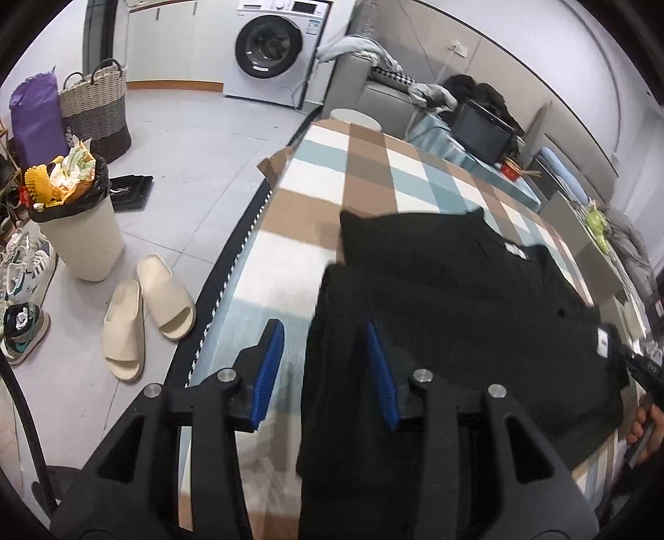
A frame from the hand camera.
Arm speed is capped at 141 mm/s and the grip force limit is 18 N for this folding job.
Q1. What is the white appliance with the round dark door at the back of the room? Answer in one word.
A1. Washer

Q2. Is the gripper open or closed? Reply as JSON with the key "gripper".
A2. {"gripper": "open"}

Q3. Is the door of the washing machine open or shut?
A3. The washing machine's door is shut.

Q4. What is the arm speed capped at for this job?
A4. The arm speed is capped at 141 mm/s.

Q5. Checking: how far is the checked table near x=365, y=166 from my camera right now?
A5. About 38.0 cm.

